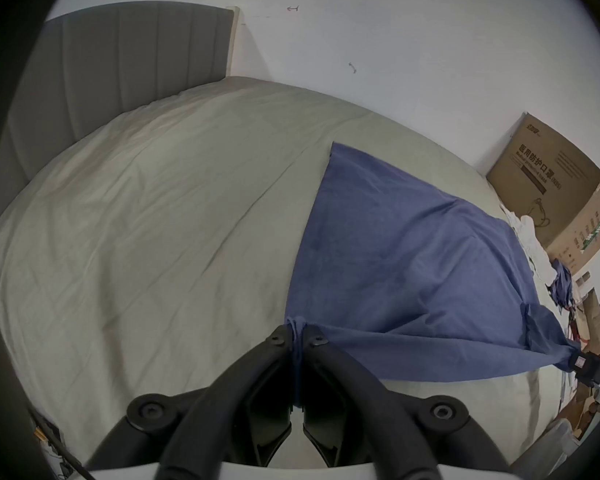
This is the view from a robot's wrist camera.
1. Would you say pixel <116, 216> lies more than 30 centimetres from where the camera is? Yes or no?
No.
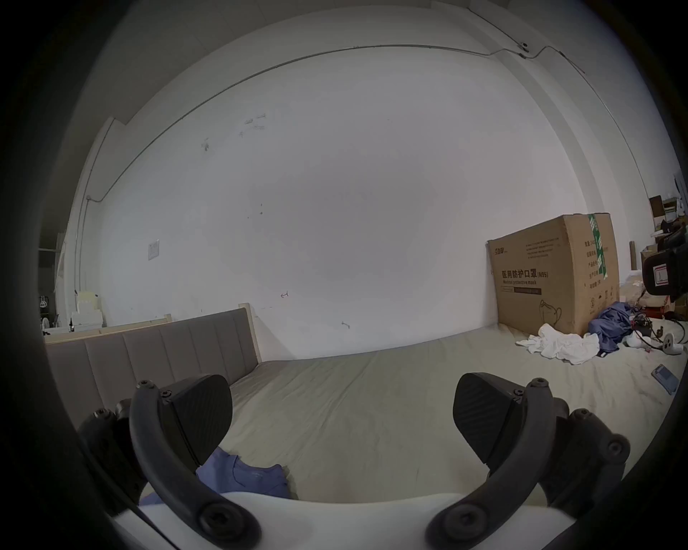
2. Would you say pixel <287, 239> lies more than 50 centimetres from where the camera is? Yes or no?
Yes.
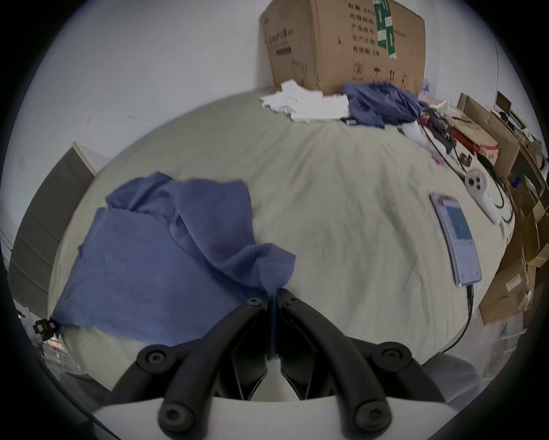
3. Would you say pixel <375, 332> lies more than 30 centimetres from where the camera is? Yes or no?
No.
